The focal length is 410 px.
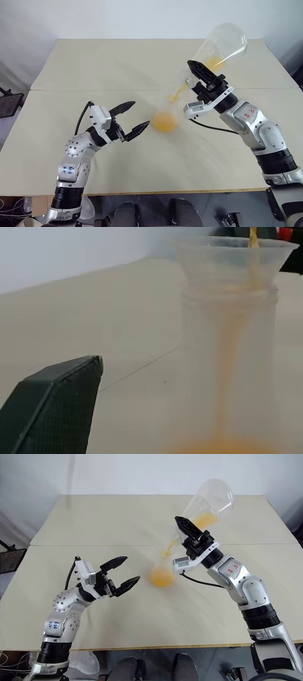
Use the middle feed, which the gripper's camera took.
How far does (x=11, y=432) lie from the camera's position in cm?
6.6

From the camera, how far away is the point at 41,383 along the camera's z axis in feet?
0.254

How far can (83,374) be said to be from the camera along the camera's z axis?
0.091 meters

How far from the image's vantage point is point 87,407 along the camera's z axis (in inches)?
3.66
